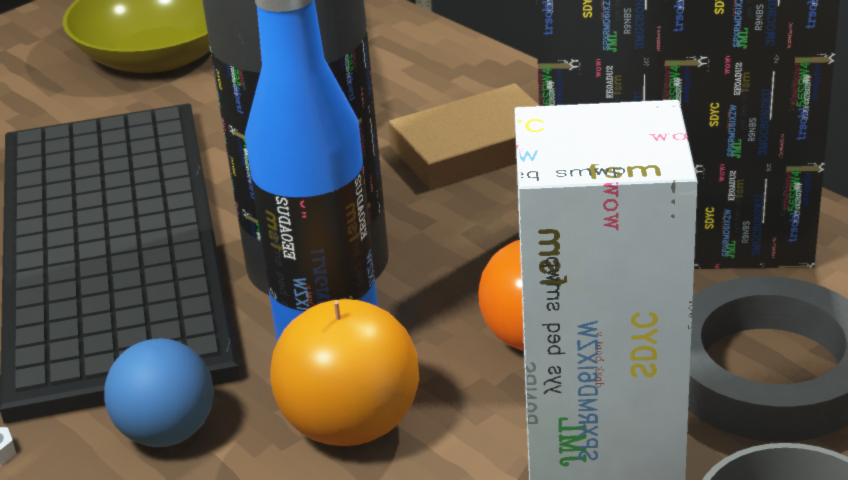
the camera and the keyboard at (105,257) more than 43cm apart?
yes
how much deeper in the frame is point (750,50) than the box at (606,288)
Report lengths in centimeters.
18.4cm
For point (747,216) and point (180,110), whose distance to the camera is larger?
point (180,110)
Does point (666,96) lie beyond 100cm of the camera?
no
What's the distance from my viewpoint to point (341,197), in centimeters?
81.8cm
Distance from camera: which is greater, point (24,305) or point (467,101)?
point (467,101)
